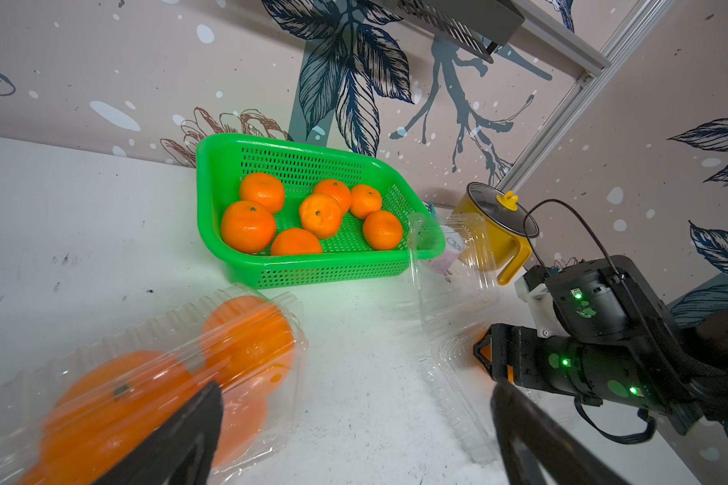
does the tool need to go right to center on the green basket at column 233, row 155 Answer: no
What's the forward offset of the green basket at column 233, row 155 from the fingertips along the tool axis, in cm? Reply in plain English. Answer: The remaining forward travel before the fingers are even with the green basket at column 233, row 155 is 40.1 centimetres.
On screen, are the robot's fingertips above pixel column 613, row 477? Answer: Yes.
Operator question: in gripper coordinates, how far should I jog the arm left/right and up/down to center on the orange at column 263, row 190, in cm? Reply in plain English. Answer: In the gripper's frame, pointing the fingers straight at the orange at column 263, row 190 calls for a shift of 14.8 centimetres left and 4.9 centimetres down.
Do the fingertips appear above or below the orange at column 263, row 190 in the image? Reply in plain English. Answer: In the image, the fingertips are below the orange at column 263, row 190.
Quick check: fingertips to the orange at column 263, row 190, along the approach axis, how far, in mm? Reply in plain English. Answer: Only counting the approach direction, the orange at column 263, row 190 is forward of the fingertip plane by 365 millimetres.
